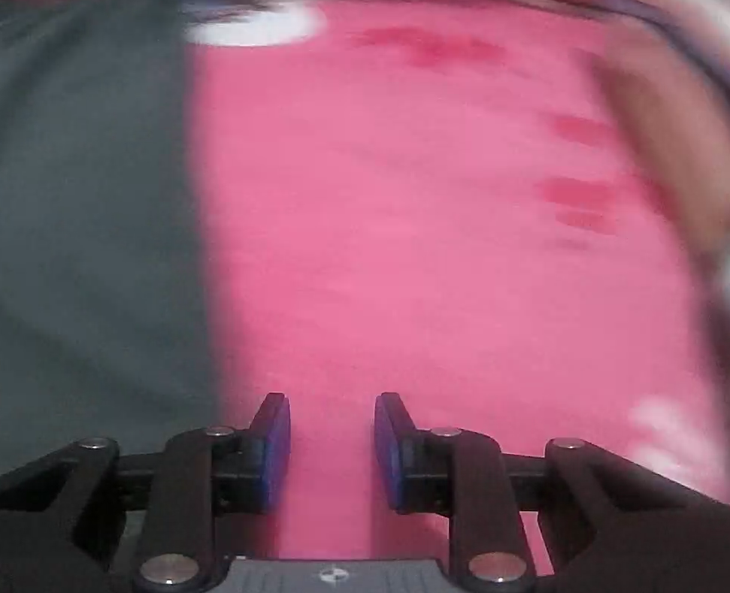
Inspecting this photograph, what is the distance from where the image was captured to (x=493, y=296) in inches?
8.29

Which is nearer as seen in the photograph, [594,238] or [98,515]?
[98,515]

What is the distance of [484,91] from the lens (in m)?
0.349

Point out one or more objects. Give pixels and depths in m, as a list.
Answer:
- pink sheet (414, 224): 0.236 m

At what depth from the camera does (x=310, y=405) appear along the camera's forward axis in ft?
0.543

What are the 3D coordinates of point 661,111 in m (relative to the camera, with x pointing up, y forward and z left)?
(0.112, 0.299, -0.186)

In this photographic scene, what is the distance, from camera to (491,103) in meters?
0.339

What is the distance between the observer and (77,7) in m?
0.332

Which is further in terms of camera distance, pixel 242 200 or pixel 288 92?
pixel 288 92

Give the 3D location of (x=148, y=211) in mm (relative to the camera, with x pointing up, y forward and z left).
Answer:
(33, 210, 86)

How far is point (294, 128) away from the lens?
277mm

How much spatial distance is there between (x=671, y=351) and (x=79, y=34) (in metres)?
0.385

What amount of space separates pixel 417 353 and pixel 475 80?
248mm

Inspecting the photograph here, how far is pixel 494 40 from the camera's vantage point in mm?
422

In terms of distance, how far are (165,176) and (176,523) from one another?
0.191 m

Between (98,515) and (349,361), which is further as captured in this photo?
(349,361)

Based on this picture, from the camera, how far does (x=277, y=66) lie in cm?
32.9

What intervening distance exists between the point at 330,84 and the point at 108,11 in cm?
18.5
